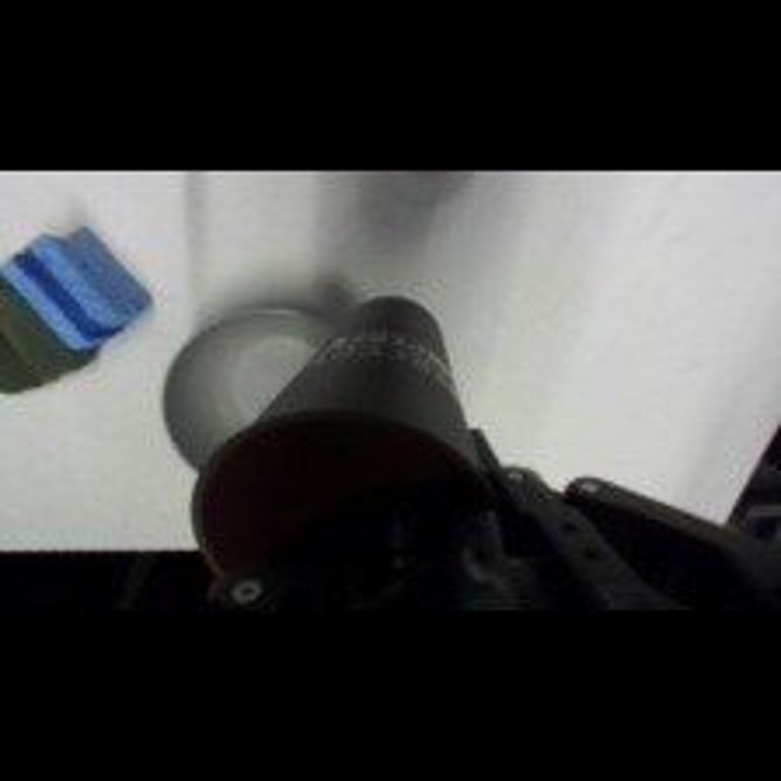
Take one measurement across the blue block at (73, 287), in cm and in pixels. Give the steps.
Real size ≈ 6.7 cm
Endpoints: (44, 315), (111, 254)
Size in the image = √((111 - 44)² + (315 - 254)²) = 91 px
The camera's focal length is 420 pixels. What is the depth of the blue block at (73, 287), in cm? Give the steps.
Depth = focal length · real size / size in the image = 420 · 6.7 / 91 = 30.9 cm
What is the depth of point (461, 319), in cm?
39.1
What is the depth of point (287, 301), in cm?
36.7
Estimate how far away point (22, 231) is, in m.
0.323
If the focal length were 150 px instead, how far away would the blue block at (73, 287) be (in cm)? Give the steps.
Depth = focal length · real size / size in the image = 150 · 6.7 / 91 = 11.0 cm
